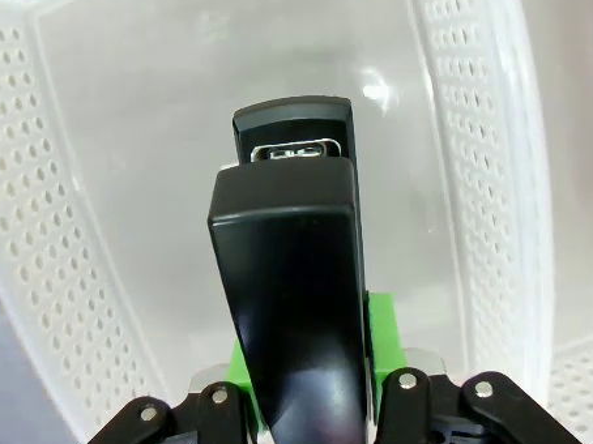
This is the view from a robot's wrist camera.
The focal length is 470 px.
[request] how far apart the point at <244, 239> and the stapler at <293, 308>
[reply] 1.9 centimeters
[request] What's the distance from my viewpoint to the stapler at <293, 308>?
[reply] 9.5 centimeters
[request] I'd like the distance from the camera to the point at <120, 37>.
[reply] 20.4 centimeters
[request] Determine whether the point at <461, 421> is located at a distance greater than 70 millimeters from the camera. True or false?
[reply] true
